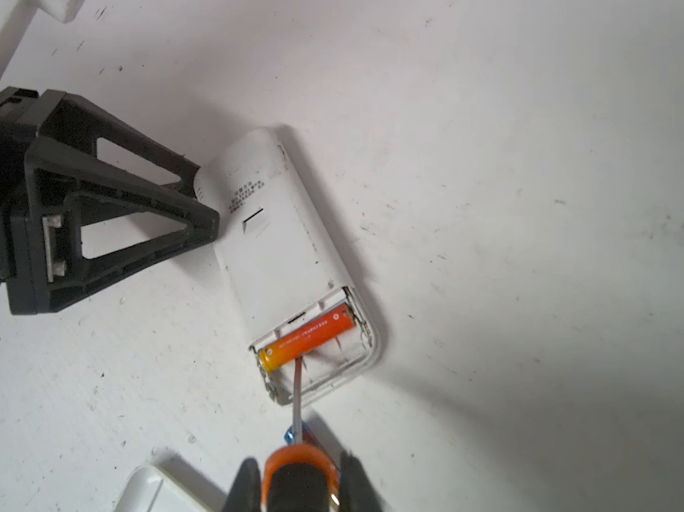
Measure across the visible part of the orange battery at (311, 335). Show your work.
True size ≈ 4.2 cm
Edge pixels: (261, 364), (350, 314)
Size in pixels = √((350 − 261)² + (364 − 314)²) = 102 px
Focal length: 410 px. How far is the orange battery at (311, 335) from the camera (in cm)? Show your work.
Depth = focal length × true size ÷ size in pixels = 410 × 4.2 ÷ 102 = 16.9 cm
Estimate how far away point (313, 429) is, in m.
0.17
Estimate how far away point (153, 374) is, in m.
0.21
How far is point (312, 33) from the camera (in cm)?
25.6
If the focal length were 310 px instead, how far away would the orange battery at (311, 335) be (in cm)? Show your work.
Depth = focal length × true size ÷ size in pixels = 310 × 4.2 ÷ 102 = 12.8 cm
